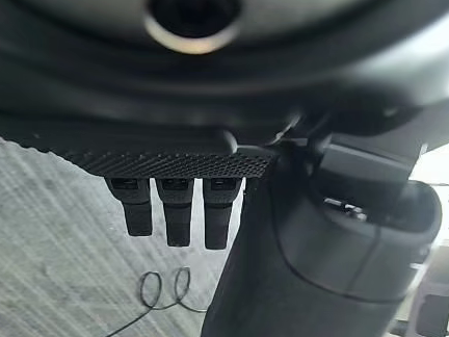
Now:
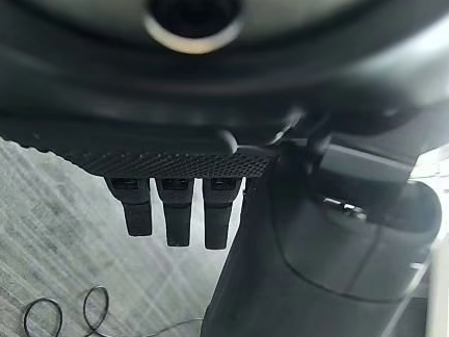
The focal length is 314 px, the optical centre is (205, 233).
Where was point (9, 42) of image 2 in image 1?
on the gripper
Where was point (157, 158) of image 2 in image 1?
on the gripper
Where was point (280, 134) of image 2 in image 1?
on the gripper
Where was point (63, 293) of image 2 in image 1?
[162, 270]
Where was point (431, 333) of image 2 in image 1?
out of view
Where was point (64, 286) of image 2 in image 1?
[164, 264]
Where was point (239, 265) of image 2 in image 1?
on the gripper
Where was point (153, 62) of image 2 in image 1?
on the gripper
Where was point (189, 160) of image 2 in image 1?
on the gripper
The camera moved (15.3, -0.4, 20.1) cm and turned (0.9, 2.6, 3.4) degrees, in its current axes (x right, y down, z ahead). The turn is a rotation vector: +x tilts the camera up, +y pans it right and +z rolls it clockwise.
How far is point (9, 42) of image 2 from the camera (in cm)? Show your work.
Match in image 1: it moves with the camera, so can't triangulate
Depth by eye ≈ 4.5 cm
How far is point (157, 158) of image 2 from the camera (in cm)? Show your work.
Match in image 1: it moves with the camera, so can't triangulate
Depth by eye ≈ 8.7 cm
